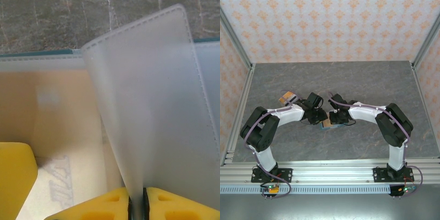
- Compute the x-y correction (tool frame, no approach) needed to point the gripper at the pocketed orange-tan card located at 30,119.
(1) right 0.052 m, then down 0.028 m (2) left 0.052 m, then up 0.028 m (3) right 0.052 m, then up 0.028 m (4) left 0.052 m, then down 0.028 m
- 2
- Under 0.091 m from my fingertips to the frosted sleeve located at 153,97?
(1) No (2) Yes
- 2
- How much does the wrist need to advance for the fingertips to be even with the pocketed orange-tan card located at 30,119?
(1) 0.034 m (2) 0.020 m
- 2
